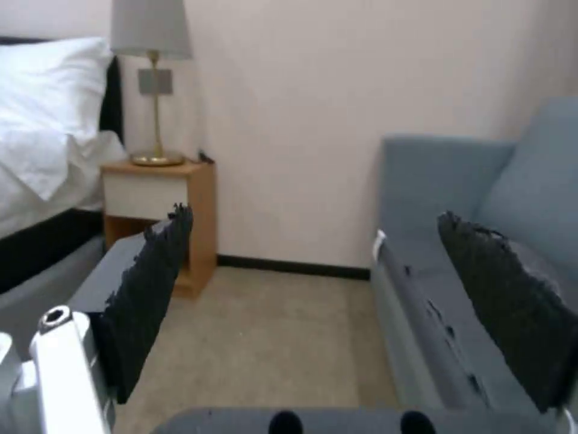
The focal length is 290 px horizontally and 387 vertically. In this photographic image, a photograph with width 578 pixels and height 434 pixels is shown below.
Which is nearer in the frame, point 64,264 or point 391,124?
point 64,264

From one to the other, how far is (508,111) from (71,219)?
1904 millimetres

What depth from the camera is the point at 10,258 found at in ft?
2.985

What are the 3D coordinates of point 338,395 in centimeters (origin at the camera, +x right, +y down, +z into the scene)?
(15.2, 41.6, 91.4)

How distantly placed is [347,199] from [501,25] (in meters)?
0.873

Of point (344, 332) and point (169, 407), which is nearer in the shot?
point (169, 407)

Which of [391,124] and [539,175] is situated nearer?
[539,175]

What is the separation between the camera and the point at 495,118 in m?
1.336

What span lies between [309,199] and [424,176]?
21.42 inches

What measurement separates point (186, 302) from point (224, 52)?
912 mm

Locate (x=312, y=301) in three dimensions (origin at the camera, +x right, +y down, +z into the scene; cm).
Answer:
(10.5, 29.0, 135.6)

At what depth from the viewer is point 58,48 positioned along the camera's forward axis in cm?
132.4

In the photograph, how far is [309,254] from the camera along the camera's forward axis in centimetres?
155.5

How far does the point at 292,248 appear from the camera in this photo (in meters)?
1.558

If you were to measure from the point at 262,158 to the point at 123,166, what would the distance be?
0.630m

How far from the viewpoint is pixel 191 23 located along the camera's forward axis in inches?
55.84

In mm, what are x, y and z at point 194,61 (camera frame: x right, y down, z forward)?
(-472, -585, 1450)

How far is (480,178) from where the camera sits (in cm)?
121.6

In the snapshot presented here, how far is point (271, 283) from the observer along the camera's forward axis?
4.845 ft

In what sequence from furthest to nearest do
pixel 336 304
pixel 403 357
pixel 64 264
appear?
pixel 336 304 → pixel 64 264 → pixel 403 357

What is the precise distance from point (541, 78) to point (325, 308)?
1226 millimetres

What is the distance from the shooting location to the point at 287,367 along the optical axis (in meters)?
1.000

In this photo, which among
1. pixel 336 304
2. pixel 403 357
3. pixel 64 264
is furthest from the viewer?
pixel 336 304
